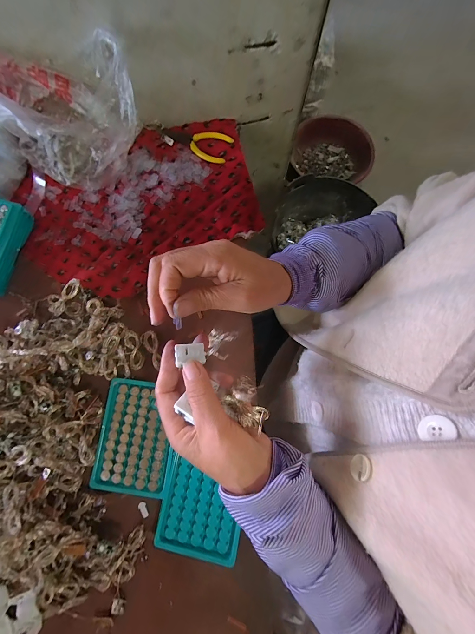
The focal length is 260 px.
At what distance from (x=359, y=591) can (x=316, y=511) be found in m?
0.069

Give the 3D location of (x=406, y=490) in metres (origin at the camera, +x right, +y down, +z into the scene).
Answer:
(0.125, 0.129, 0.193)

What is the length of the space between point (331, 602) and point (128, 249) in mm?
447

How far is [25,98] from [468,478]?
2.111ft

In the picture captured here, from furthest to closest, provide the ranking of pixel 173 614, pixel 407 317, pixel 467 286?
pixel 173 614
pixel 407 317
pixel 467 286

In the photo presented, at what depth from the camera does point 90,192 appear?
1.329 feet

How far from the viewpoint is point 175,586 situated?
0.951 ft

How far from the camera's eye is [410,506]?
18.8cm

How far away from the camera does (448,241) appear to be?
0.228m

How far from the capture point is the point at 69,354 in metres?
0.333

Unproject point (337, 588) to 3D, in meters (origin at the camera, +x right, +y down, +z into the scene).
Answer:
(0.082, 0.224, 0.210)

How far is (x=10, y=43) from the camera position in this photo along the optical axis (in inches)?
12.84

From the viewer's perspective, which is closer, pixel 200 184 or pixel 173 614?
pixel 173 614

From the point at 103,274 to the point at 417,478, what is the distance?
0.410 m

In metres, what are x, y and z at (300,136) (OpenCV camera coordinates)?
(0.292, -0.842, 1.272)

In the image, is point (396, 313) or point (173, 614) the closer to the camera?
point (396, 313)

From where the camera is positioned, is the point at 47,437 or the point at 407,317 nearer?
the point at 407,317

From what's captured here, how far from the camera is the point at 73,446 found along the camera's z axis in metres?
0.306

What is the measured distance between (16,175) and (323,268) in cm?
48.1

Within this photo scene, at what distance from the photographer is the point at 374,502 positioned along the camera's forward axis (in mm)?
209

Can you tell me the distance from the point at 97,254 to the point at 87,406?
21.7cm

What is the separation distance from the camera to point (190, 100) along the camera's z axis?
411 millimetres

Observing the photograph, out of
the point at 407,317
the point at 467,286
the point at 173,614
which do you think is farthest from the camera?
the point at 173,614
